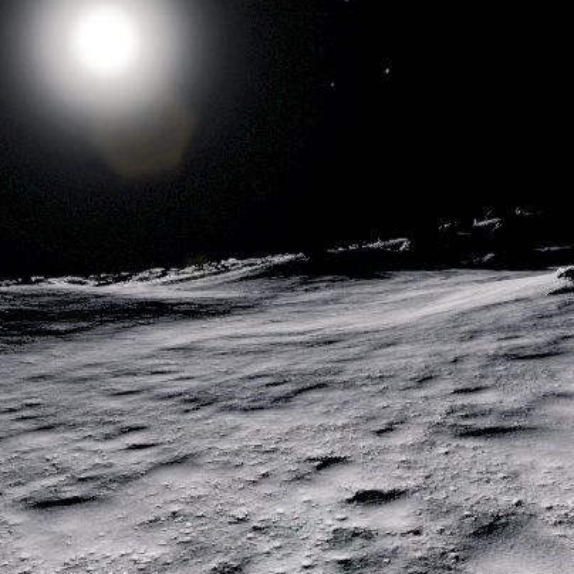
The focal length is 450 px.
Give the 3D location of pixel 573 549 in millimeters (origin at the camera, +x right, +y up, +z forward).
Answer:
(2303, -2161, 3889)

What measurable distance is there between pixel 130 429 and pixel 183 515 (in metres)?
3.80

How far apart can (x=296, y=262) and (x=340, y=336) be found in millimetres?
30753

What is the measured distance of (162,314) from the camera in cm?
2394

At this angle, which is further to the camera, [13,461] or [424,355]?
[424,355]

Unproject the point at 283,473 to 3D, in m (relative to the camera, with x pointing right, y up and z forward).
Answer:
(-0.06, -2.43, 5.70)

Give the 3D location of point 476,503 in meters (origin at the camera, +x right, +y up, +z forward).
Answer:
(1.87, -2.20, 4.68)

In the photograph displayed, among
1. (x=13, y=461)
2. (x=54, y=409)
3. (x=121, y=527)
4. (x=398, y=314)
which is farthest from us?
(x=398, y=314)

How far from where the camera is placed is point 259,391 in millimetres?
10175

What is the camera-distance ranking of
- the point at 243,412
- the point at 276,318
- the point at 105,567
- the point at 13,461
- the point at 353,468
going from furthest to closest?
1. the point at 276,318
2. the point at 243,412
3. the point at 13,461
4. the point at 353,468
5. the point at 105,567

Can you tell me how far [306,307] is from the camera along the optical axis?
24.3 metres

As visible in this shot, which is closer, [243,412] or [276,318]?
[243,412]

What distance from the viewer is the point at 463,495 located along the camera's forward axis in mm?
4870

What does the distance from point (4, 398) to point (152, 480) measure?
7869 mm

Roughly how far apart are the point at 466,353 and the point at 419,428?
4614 millimetres

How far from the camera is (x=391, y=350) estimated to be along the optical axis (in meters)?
12.7

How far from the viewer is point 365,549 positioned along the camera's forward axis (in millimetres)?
4015

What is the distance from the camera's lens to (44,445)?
24.8 ft

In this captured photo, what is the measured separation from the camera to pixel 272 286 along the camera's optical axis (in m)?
35.4

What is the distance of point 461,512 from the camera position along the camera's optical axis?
14.9 ft

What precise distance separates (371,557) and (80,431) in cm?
650

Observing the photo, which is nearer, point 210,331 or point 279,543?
point 279,543

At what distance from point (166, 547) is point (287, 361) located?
29.0ft
